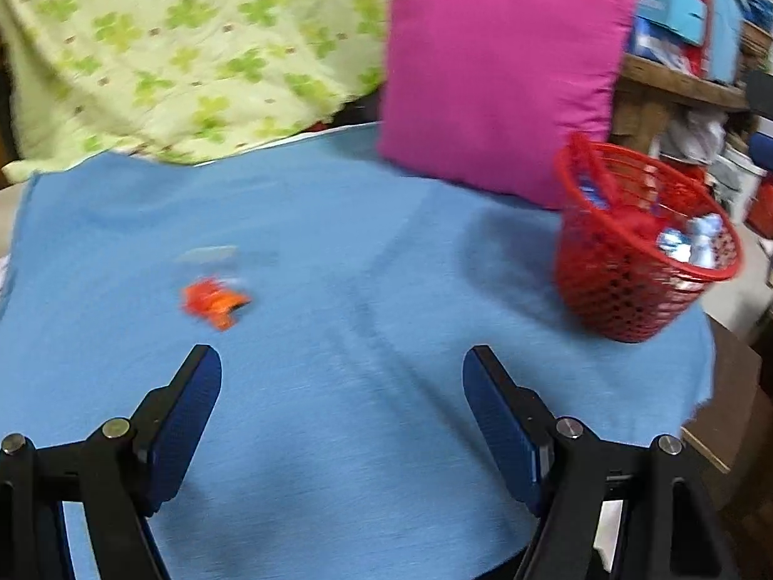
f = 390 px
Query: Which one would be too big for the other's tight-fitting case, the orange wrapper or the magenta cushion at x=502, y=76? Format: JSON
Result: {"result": "the magenta cushion"}
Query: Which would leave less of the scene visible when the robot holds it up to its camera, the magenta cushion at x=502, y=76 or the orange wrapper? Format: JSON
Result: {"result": "the magenta cushion"}
